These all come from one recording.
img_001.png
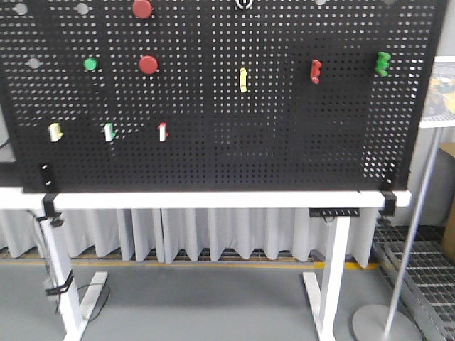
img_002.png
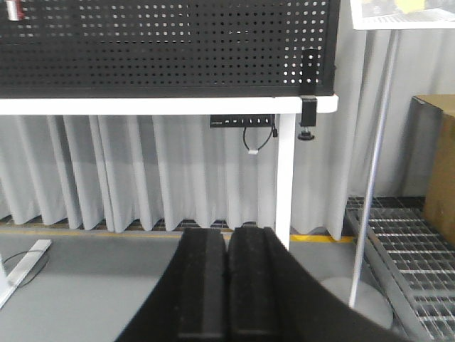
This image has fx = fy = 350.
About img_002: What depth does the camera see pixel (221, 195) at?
1.68 metres

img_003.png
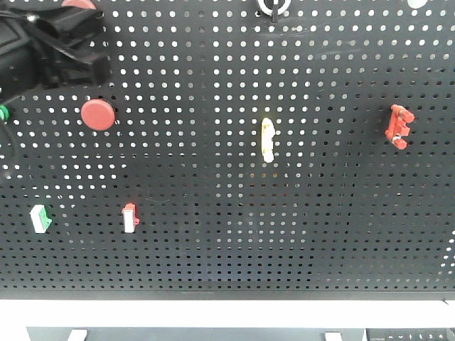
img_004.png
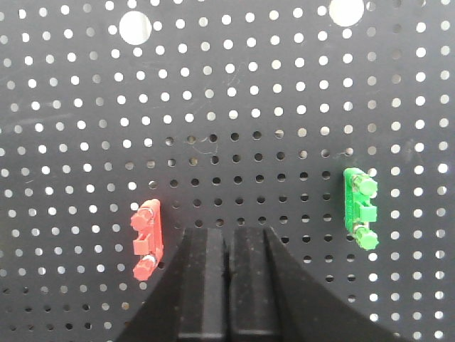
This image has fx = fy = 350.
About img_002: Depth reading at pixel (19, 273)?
1.46 metres

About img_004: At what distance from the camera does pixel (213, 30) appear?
0.25 metres

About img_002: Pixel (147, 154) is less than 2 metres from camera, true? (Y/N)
Y

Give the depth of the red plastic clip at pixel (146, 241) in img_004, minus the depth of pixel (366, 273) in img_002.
-1.20 metres

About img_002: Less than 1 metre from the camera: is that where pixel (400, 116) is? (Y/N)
N

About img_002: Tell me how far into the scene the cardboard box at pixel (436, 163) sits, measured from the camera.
1.35 metres

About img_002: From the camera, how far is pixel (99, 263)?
1.53 metres

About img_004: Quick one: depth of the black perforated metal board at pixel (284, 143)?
0.26 metres

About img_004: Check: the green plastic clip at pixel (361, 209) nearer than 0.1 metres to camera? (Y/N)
N

